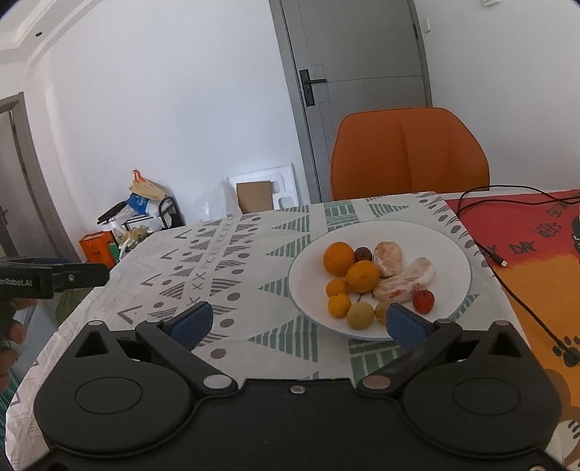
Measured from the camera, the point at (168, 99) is 1.54 m away.
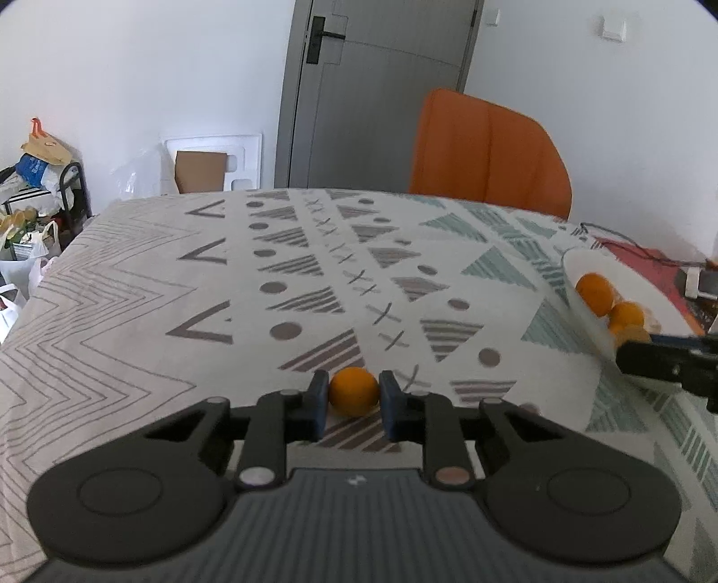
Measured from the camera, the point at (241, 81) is 1.17 m away.
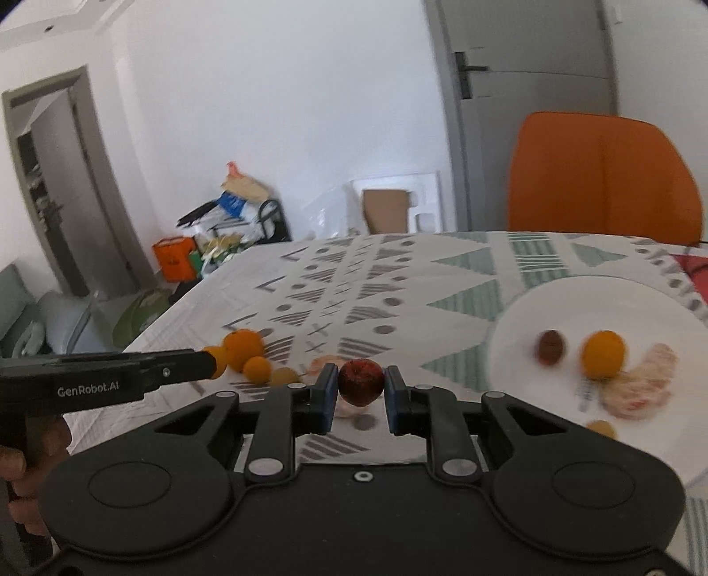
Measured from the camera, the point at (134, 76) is 1.60 m away.
